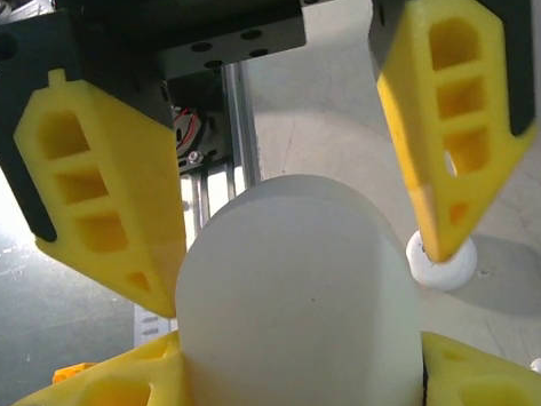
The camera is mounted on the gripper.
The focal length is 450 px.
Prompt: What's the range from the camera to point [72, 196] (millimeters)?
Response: Point [72, 196] sits about 104 millimeters away.

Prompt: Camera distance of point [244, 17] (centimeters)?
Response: It's about 12.9 centimeters away.

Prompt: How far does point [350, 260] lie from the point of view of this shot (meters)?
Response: 0.069 meters, roughly.

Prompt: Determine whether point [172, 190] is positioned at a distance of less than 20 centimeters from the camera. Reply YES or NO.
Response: YES

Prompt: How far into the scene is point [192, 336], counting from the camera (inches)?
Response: Maybe 3.0 inches.

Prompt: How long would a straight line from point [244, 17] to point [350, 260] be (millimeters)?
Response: roughly 89 millimeters

